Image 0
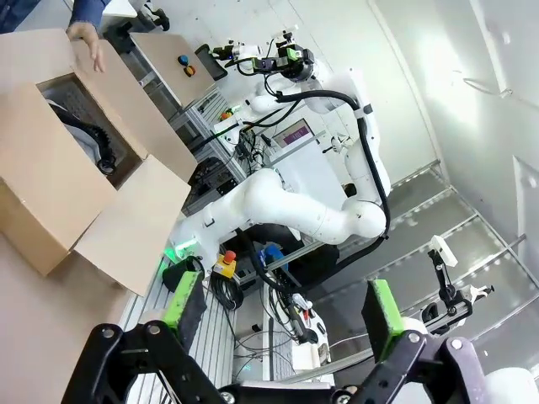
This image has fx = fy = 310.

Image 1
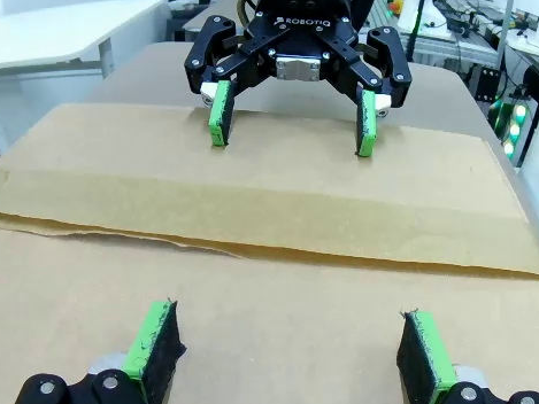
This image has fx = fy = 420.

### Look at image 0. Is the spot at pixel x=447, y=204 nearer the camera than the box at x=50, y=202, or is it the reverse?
The box at x=50, y=202

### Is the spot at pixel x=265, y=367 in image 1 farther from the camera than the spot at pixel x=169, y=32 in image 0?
No

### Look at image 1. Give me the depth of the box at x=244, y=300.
17 centimetres

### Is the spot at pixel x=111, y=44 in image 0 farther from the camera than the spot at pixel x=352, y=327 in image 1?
Yes

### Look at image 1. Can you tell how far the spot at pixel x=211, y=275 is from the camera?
18 centimetres

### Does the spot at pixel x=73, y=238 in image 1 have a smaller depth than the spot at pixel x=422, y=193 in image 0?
Yes

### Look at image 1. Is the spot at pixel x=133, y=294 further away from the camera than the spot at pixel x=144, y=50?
No

